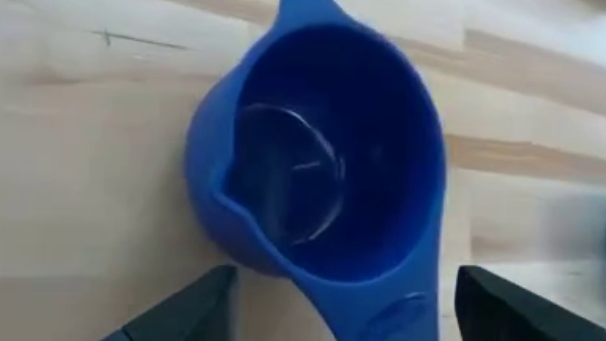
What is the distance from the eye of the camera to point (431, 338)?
0.496 feet

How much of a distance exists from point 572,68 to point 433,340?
0.219 metres

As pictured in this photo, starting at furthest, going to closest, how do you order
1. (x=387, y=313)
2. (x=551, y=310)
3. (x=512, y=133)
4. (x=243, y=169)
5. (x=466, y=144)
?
1. (x=512, y=133)
2. (x=466, y=144)
3. (x=243, y=169)
4. (x=387, y=313)
5. (x=551, y=310)

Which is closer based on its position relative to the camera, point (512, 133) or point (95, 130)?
point (95, 130)

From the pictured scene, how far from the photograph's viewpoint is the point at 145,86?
0.159m

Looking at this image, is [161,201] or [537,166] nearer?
[161,201]

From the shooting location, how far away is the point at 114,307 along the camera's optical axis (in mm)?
144

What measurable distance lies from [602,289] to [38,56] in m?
0.301

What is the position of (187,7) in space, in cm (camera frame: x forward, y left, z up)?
(17.0, 3.8, 5.3)

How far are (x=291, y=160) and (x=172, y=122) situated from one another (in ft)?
0.134

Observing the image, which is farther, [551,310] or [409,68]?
[409,68]

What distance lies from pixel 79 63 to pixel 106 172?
0.106 feet

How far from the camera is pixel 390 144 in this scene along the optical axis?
0.167 metres

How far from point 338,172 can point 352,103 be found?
2.7cm

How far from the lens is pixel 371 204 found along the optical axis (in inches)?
6.63

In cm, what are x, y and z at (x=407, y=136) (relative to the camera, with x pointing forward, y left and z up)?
(16.3, -3.3, 1.1)

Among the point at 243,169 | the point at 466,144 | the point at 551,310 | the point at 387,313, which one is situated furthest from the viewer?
the point at 466,144

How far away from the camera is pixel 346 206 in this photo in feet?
0.580

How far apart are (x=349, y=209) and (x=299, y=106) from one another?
3.9 cm

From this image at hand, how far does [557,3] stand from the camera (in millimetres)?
300

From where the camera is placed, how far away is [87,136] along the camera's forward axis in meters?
0.147

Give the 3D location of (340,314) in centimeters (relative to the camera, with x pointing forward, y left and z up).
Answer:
(13.0, -1.0, -3.7)

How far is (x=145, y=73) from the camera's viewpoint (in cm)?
15.9
